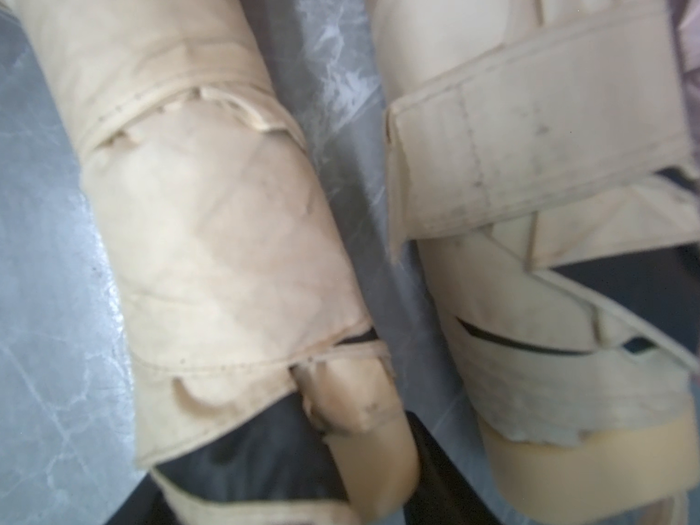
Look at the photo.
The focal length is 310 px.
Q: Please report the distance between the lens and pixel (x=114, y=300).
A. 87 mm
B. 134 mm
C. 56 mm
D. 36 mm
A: A.
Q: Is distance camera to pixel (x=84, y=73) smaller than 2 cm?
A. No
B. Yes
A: A.
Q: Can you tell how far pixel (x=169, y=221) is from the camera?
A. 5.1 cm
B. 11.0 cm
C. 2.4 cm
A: A.
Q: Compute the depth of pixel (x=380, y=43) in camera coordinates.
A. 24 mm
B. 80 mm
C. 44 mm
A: B.
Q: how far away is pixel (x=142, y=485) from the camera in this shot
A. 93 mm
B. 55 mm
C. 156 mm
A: B.
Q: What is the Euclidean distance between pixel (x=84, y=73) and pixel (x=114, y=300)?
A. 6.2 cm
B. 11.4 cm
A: A.
